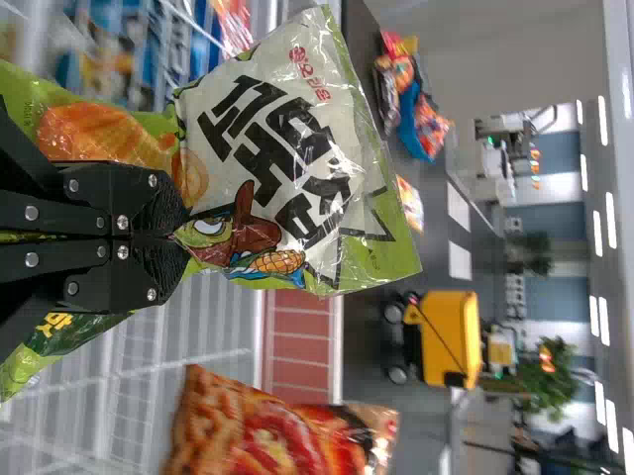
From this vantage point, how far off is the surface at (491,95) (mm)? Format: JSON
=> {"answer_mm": 1901}
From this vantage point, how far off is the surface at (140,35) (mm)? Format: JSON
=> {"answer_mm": 424}
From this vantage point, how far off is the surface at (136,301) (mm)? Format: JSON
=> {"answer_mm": 142}
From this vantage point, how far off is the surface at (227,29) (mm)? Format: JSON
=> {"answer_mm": 449}
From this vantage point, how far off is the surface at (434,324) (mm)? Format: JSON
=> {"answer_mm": 3121}
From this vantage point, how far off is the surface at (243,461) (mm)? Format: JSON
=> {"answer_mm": 307}
